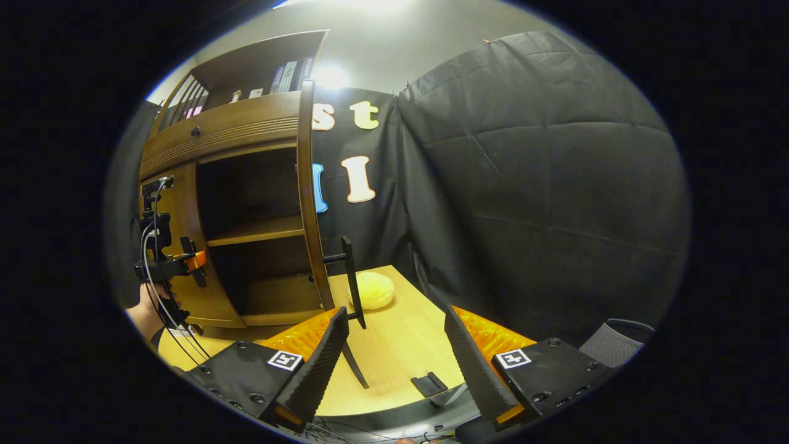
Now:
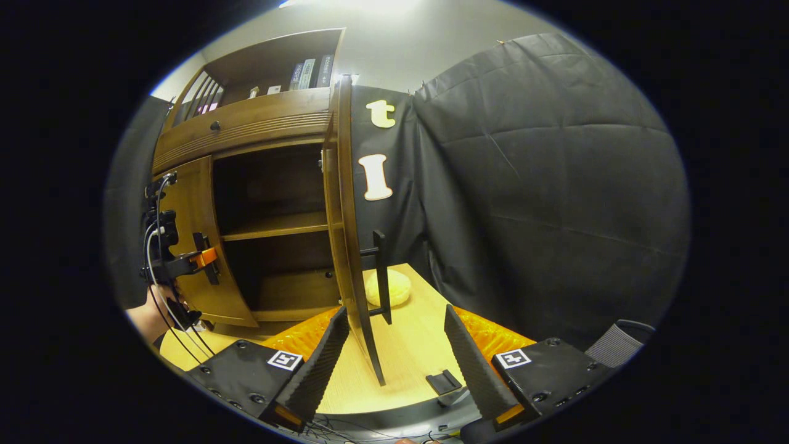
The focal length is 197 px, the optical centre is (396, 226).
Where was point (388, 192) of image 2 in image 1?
[371, 194]
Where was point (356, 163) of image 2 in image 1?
[338, 165]
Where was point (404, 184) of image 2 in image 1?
[388, 186]
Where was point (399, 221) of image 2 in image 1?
[382, 222]
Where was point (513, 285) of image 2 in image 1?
[499, 285]
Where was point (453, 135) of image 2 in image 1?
[436, 136]
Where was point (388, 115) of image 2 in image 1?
[372, 116]
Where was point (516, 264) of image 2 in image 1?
[501, 264]
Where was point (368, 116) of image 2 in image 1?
[351, 118]
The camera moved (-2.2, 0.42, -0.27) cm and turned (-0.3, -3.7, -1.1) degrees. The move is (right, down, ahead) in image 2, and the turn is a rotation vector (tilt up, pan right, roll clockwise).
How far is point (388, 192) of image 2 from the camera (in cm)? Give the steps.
Same point in image 1: (371, 194)
Lens distortion: small
Without the rotation = (371, 194) rotated by (0.3, 3.7, 1.1) degrees = (384, 193)
Shift in x = 384 - 388 = -4 px, too small to triangulate
Depth by eye ≈ 124.1 cm
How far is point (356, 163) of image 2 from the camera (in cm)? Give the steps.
Same point in image 1: (338, 165)
Lens distortion: too large to triangulate
Depth by eye ≈ 110.9 cm
